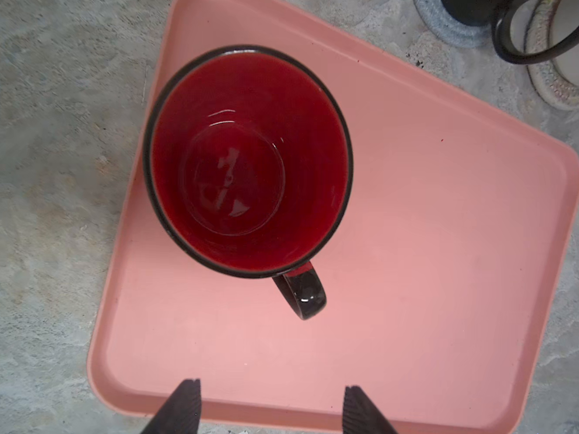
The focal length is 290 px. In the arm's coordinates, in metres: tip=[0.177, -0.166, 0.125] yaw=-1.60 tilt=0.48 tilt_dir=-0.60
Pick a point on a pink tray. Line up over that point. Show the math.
Pink tray: at (438, 262)
Spot straight below the gripper: (223, 289)
Error right in the image ≈ 0.189 m
Error up in the image ≈ 0.008 m
Image right, in the arm's axes = (cos(yaw), sin(yaw)) = (cos(-1.60), sin(-1.60)) = (-0.029, -1.000)
Image up, in the arm's axes = (-sin(yaw), cos(yaw)) = (1.000, -0.029)
Move = error right * image right + error up * image up = 0.189 * (-0.029, -1.000) + 0.008 * (1.000, -0.029) = (0.003, -0.189) m
New position = tip + move = (0.177, -0.166) + (0.003, -0.189) = (0.180, -0.355) m
Distance to move = sqrt(0.003^2 + (-0.189)^2) = 0.189 m
Lined up to begin with (within 0.02 m)? 0.189 >= 0.02, so no
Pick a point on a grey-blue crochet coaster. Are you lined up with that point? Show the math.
Grey-blue crochet coaster: at (456, 33)
Spot straight below the gripper: (223, 289)
Error right in the image ≈ 0.193 m
Error up in the image ≈ 0.187 m
Image right, in the arm's axes = (cos(yaw), sin(yaw)) = (cos(-1.60), sin(-1.60)) = (-0.029, -1.000)
Image up, in the arm's axes = (-sin(yaw), cos(yaw)) = (1.000, -0.029)
Move = error right * image right + error up * image up = 0.193 * (-0.029, -1.000) + 0.187 * (1.000, -0.029) = (0.181, -0.198) m
New position = tip + move = (0.177, -0.166) + (0.181, -0.198) = (0.358, -0.364) m
Distance to move = sqrt(0.181^2 + (-0.198)^2) = 0.268 m
Lined up (within 0.02 m)? 0.268 >= 0.02, so no
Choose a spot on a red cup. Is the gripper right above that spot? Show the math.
Red cup: at (249, 150)
Spot straight below the gripper: (223, 289)
Error right in the image ≈ 0.017 m
Error up in the image ≈ 0.091 m
Image right, in the arm's axes = (cos(yaw), sin(yaw)) = (cos(-1.60), sin(-1.60)) = (-0.029, -1.000)
Image up, in the arm's axes = (-sin(yaw), cos(yaw)) = (1.000, -0.029)
Move = error right * image right + error up * image up = 0.017 * (-0.029, -1.000) + 0.091 * (1.000, -0.029) = (0.091, -0.020) m
New position = tip + move = (0.177, -0.166) + (0.091, -0.020) = (0.268, -0.186) m
Distance to move = sqrt(0.091^2 + (-0.020)^2) = 0.093 m
Lined up (within 0.02 m)? 0.093 >= 0.02, so no
